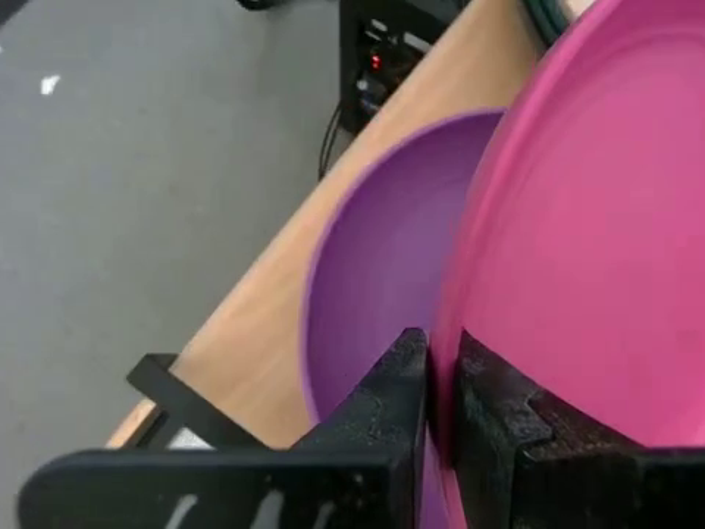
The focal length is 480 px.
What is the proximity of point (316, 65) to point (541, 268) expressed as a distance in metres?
1.17

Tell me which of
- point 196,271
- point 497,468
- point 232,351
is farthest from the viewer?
point 196,271

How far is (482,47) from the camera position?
256 millimetres

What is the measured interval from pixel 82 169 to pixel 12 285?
0.959 feet

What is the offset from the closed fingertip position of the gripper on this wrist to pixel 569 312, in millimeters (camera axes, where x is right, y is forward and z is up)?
(40, 19, 7)

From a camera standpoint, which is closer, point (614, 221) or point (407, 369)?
point (407, 369)

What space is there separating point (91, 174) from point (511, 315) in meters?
1.21

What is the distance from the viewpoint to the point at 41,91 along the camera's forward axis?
3.802 ft

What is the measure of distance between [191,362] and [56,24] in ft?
4.11

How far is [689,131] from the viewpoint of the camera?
130 millimetres

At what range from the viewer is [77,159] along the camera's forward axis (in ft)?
3.73

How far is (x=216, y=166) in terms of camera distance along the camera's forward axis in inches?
44.73

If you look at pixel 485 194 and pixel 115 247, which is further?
pixel 115 247

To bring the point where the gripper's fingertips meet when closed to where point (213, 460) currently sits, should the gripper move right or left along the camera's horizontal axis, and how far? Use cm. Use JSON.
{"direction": "left", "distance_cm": 3.1}

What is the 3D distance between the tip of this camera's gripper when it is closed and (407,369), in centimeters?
3.1

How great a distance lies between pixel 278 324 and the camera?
280 millimetres

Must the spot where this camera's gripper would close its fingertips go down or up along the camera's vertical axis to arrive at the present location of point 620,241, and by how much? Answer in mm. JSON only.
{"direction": "up", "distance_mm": 27}

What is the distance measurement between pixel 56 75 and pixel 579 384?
136.0 cm

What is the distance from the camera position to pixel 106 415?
3.469 feet

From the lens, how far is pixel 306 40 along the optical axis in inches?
46.65

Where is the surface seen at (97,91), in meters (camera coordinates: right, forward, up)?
(-0.588, 1.160, 0.401)

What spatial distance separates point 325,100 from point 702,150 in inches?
43.36

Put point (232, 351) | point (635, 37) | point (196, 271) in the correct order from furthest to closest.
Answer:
1. point (196, 271)
2. point (232, 351)
3. point (635, 37)

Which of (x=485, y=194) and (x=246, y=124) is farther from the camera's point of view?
(x=246, y=124)

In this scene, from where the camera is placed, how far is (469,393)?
76 millimetres

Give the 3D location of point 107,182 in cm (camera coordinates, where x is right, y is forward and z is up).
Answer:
(-55.0, 112.8, 18.4)

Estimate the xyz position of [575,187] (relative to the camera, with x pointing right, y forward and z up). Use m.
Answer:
(0.058, 0.118, 0.020)
